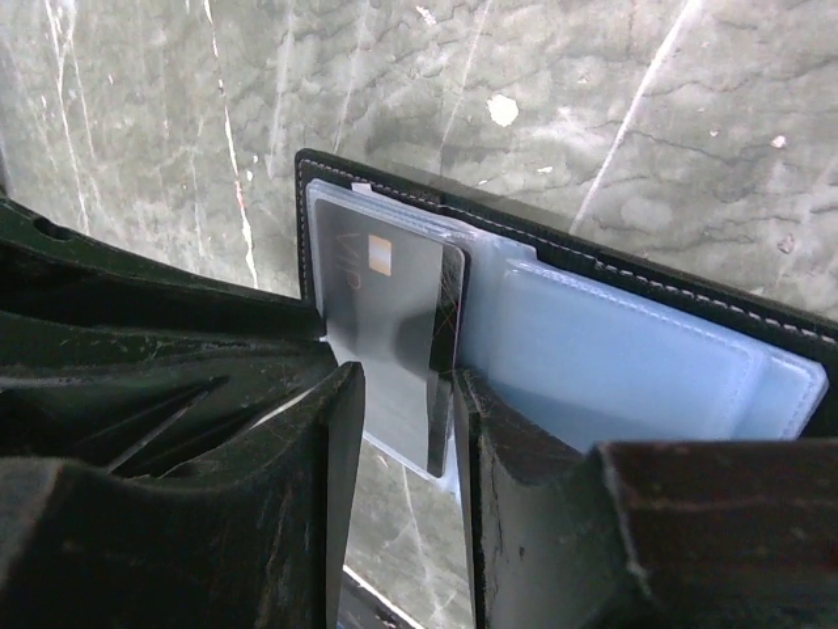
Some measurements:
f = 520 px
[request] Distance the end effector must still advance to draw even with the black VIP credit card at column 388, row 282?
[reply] 2 centimetres.
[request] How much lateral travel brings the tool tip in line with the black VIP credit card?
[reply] 1 centimetre left.
